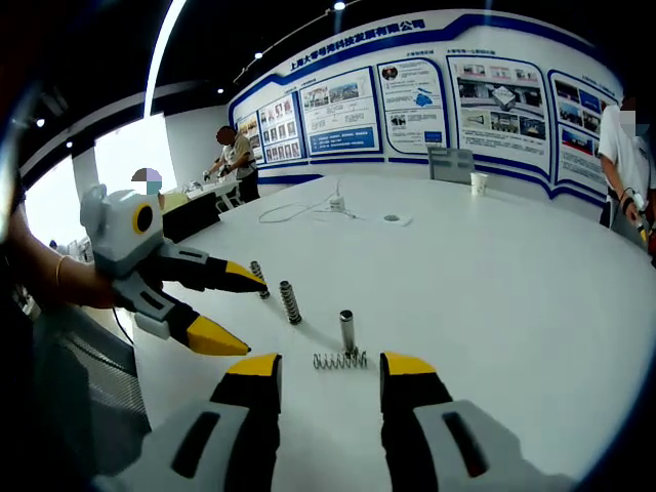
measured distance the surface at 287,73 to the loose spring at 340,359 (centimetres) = 362.5
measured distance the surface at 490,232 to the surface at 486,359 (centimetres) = 35.4
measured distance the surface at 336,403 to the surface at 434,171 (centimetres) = 184.5
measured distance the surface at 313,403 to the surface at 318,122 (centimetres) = 306.3
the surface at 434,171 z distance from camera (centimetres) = 157.3
